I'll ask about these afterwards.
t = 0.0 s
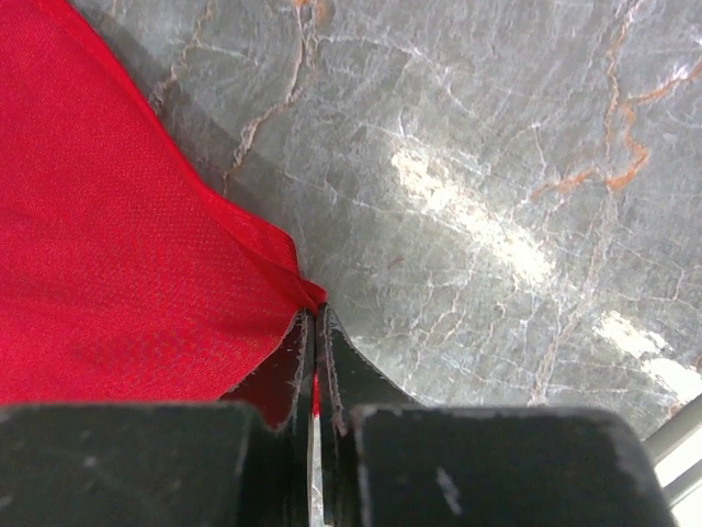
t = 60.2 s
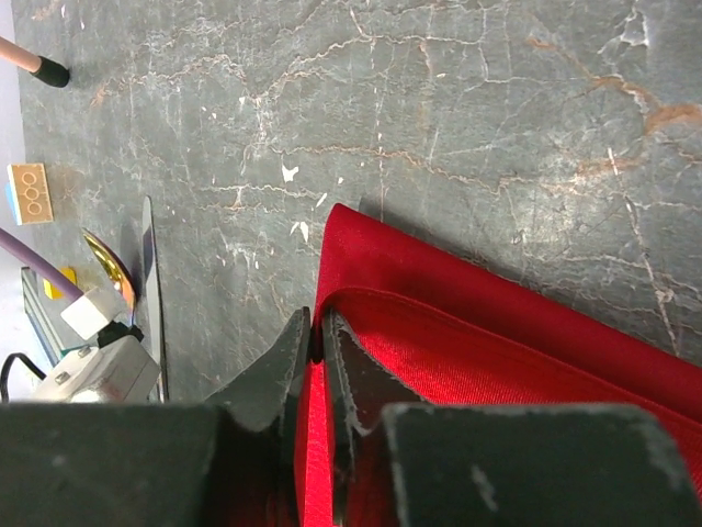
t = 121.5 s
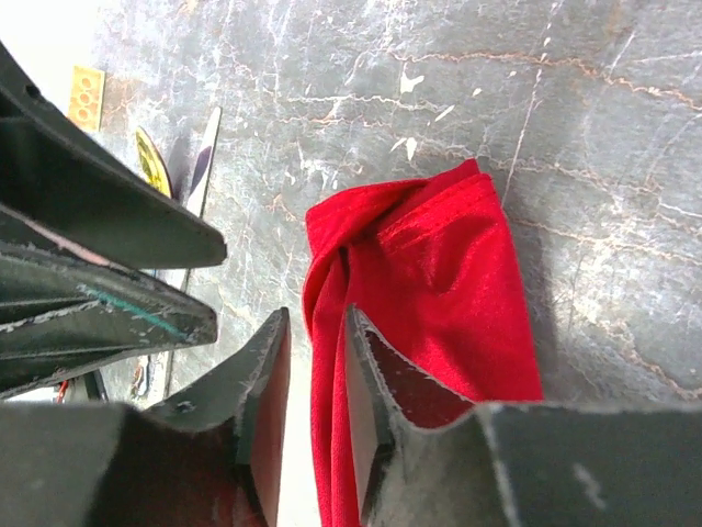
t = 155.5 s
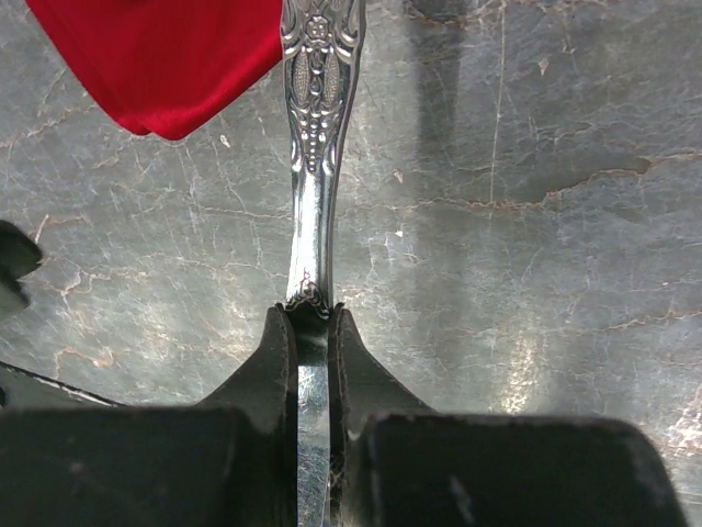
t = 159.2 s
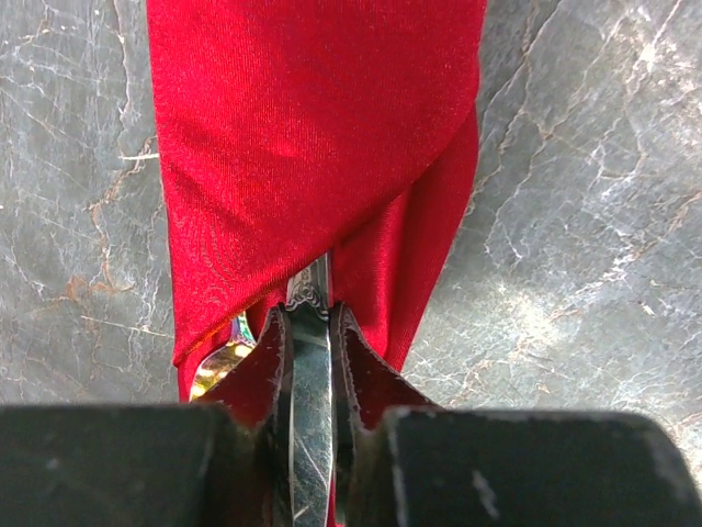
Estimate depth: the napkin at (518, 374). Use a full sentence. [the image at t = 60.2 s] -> In camera coordinates, the napkin at (518, 374) has a depth of 132 millimetres.
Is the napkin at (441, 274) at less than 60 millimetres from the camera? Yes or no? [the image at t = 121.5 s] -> No.
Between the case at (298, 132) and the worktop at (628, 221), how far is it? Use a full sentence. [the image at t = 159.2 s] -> The distance from the worktop at (628, 221) to the case at (298, 132) is 87 millimetres.
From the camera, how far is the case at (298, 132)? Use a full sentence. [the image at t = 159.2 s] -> The case at (298, 132) lies at roughly 125 millimetres from the camera.
